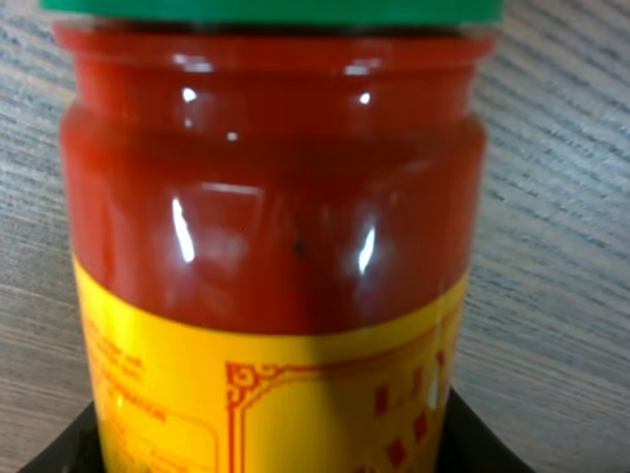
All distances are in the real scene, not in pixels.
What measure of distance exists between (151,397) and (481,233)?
6.9 centimetres

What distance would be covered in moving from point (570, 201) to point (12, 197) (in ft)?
0.354

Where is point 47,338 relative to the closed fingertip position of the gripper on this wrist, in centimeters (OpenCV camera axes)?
(-5.7, -1.0, 0.2)

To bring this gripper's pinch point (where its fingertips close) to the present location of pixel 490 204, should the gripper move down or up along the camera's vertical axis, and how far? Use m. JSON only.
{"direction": "up", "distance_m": 0.040}

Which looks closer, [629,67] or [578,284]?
[629,67]

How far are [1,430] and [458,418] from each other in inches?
4.97

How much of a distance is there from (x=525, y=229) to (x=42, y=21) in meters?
0.093

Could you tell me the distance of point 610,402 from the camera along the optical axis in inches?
4.85

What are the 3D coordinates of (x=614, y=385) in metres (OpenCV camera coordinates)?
(0.080, 0.040, 0.119)

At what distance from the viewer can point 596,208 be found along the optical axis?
87 mm

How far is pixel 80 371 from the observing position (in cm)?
10.4

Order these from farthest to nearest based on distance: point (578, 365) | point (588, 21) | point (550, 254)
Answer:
point (578, 365) > point (550, 254) > point (588, 21)

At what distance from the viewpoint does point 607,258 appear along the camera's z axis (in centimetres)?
9.4

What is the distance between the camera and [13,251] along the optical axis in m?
0.084

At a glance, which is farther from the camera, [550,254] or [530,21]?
[550,254]

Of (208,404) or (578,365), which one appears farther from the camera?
(578,365)

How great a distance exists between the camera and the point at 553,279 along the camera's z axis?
9.7 cm

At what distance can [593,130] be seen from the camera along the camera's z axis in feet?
0.255

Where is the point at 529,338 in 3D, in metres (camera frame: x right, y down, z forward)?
(0.052, 0.025, 0.107)

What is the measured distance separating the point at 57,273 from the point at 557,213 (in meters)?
0.104

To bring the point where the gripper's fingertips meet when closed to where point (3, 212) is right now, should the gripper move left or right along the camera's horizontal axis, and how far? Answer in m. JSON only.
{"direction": "left", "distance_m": 0.054}

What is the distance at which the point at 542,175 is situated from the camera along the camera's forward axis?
8.2 cm

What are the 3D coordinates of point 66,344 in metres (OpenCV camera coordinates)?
(-0.060, 0.026, 0.099)

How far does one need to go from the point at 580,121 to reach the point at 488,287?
0.124 ft

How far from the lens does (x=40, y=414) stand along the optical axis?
0.370 ft

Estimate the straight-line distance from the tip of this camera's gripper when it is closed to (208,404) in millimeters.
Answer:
50

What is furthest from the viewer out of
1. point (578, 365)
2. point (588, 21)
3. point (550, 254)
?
point (578, 365)
